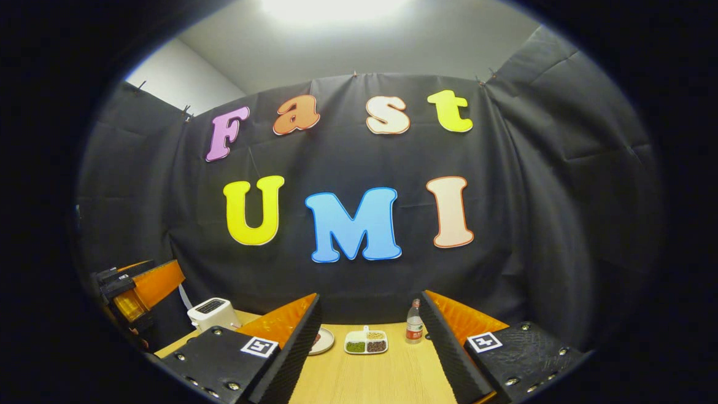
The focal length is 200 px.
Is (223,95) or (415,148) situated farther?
(223,95)

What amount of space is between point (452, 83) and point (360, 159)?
0.763 metres

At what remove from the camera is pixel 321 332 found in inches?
24.47

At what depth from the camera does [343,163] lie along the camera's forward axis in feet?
2.511

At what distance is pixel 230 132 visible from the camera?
744mm

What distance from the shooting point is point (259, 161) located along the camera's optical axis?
73.7cm

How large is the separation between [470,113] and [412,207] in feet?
2.110

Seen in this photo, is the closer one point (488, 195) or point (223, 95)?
point (488, 195)

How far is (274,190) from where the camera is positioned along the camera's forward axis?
0.734 m

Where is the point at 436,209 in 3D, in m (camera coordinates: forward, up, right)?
(0.736, -0.029, 0.304)

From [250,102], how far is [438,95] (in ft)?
3.135

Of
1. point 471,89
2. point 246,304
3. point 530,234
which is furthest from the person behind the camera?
point 471,89

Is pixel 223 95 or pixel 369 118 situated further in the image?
pixel 223 95

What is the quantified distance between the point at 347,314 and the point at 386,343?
23.4 centimetres

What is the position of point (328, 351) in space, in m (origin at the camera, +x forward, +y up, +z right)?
(0.505, -0.602, -0.117)

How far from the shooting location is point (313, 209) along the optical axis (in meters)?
0.748

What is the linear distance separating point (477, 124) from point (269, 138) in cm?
97.1

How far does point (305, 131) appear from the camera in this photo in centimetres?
77.0

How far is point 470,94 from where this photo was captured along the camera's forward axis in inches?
31.76

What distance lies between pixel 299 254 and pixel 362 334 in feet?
1.458

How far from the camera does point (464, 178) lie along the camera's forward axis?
0.744m

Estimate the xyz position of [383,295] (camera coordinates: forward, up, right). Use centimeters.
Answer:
(70.7, -42.4, 9.8)

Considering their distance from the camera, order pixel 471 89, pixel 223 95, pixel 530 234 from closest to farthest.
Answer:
pixel 530 234 < pixel 471 89 < pixel 223 95
